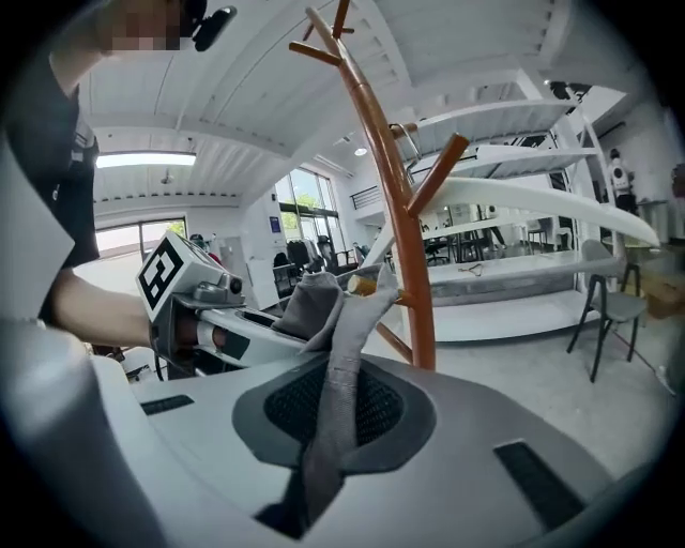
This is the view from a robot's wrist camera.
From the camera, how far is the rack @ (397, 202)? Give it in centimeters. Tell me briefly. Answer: From the viewpoint of this photo, the rack @ (397, 202) is 16.9 cm away.
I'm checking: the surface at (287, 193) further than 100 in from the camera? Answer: yes
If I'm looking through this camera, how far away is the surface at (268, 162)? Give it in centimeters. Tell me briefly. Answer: The surface at (268, 162) lies at roughly 252.3 cm from the camera.
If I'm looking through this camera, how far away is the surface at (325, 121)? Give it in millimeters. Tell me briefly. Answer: The estimated depth of the surface at (325, 121) from the camera is 1815 mm.
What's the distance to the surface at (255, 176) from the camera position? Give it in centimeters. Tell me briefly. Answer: The z-distance from the camera to the surface at (255, 176) is 280.9 cm.
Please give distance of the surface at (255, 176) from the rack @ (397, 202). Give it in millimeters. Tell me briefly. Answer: distance from the surface at (255, 176) to the rack @ (397, 202) is roughly 3738 mm
